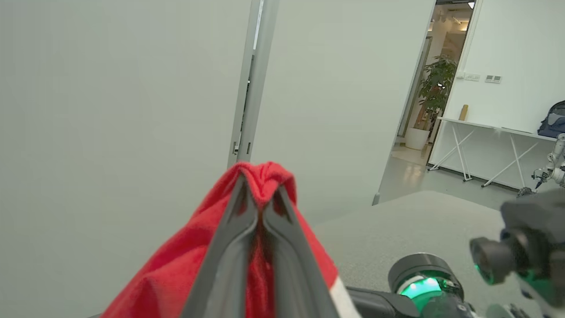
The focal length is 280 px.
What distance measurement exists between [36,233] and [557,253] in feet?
2.412

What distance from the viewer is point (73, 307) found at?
0.590m

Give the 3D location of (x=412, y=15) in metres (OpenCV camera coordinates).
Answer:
(0.525, -0.578, 1.240)

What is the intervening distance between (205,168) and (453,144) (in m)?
4.256

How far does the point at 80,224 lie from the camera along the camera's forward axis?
0.563 m

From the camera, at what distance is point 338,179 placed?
1210mm

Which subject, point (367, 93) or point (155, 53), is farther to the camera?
point (367, 93)

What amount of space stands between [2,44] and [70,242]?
1.316ft

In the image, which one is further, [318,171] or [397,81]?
[397,81]

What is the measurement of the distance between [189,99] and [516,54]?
4.549 metres

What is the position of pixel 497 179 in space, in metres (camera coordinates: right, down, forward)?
(2.688, 0.260, 3.722)

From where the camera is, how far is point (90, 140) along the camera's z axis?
1.776 feet

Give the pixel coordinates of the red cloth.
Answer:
[157,297]

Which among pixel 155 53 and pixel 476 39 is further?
pixel 476 39

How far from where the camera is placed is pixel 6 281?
0.481m

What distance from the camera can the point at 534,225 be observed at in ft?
0.359

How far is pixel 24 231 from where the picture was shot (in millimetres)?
490

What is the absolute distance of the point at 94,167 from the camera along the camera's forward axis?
55.9cm
